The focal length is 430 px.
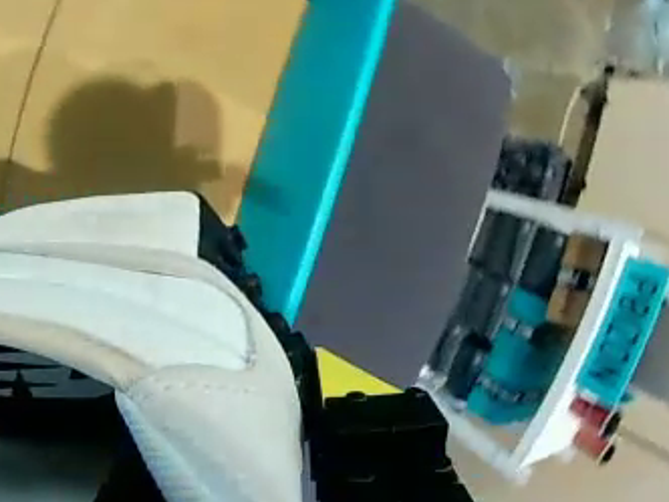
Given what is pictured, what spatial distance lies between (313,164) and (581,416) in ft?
3.88

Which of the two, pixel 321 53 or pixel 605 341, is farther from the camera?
pixel 605 341

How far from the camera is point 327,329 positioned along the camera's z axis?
1.541 feet

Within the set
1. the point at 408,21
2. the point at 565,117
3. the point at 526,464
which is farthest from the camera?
the point at 565,117

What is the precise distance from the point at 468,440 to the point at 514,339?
0.35m

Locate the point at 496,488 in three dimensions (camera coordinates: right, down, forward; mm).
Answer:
(697, 1010, 1491)

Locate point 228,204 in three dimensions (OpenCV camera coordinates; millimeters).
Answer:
(-94, -41, 367)

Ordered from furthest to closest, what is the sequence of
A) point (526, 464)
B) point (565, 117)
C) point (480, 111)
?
point (565, 117)
point (526, 464)
point (480, 111)

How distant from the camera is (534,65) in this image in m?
1.68

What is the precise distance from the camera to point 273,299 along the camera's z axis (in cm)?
28.8

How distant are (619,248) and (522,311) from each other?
1.242 ft

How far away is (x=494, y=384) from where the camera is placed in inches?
50.99

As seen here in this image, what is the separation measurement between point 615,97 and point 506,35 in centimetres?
88.4

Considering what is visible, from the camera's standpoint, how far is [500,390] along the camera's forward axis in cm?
126.9

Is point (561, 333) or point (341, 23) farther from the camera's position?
point (561, 333)

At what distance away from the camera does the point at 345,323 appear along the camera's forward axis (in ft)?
1.57

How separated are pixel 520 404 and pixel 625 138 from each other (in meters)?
1.45

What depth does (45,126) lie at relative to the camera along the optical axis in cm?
26.9

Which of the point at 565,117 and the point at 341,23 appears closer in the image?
the point at 341,23

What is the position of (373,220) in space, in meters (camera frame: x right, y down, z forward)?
(0.043, -0.032, 0.456)

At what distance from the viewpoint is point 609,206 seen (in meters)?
1.77

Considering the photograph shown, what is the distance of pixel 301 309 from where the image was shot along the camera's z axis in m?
0.45

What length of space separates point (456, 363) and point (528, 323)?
1.044ft
